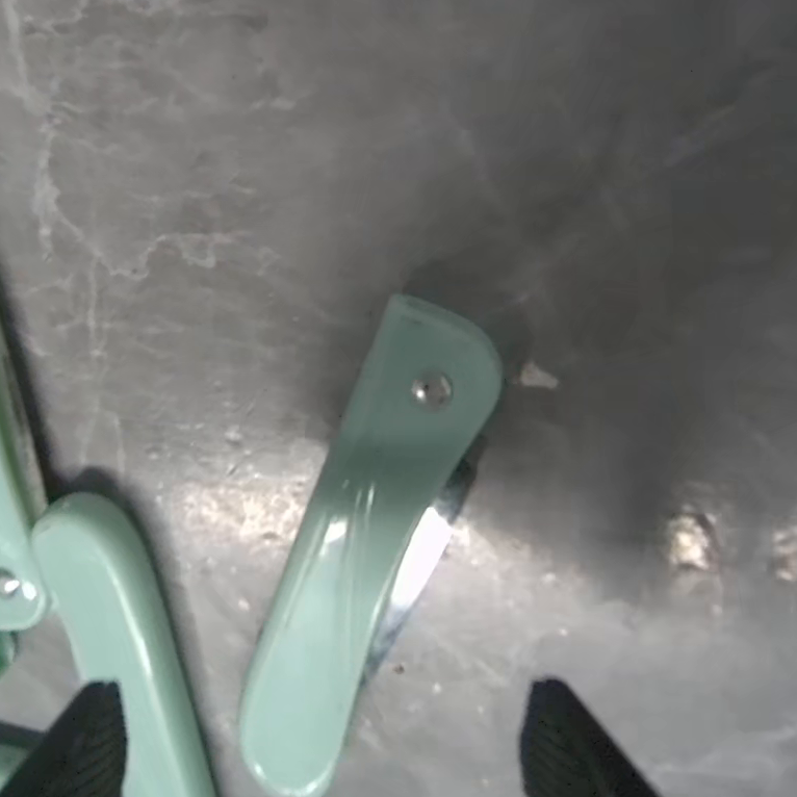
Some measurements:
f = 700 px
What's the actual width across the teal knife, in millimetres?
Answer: ~24 mm
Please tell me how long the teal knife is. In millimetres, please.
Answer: ~98 mm
